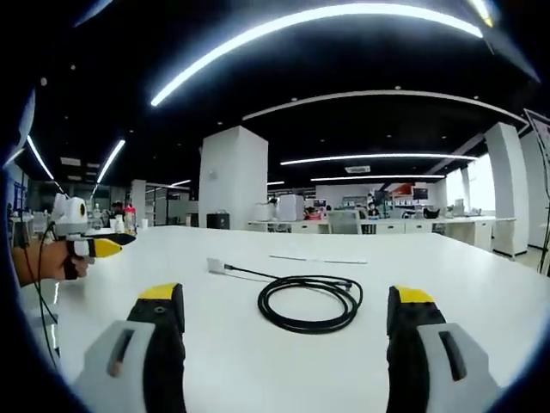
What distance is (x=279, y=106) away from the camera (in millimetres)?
2729

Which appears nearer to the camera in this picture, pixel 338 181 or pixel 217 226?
pixel 217 226

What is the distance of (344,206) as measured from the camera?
5643mm

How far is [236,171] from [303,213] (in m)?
1.430

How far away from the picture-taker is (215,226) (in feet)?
9.818

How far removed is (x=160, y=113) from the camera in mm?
2423

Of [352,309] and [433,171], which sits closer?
[352,309]

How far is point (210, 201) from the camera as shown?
3419 mm

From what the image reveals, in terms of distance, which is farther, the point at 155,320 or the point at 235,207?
the point at 235,207

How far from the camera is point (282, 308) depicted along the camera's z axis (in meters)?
0.234

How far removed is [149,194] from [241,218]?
19.206ft

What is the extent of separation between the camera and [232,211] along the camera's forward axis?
10.440 feet

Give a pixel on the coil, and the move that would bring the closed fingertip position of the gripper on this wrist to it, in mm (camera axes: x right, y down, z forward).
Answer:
(310, 301), offset (28, 86, 125)

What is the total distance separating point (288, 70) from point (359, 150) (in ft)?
10.894

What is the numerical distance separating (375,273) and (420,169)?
21.173ft

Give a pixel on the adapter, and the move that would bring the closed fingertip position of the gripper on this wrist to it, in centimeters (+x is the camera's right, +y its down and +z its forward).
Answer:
(216, 265), offset (-16.9, 7.1, 25.2)

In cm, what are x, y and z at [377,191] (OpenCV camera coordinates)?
(299.9, -59.8, 534.0)

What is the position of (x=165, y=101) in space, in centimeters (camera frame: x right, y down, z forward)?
(-204.8, -184.3, 217.7)

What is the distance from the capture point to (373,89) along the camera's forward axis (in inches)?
83.61
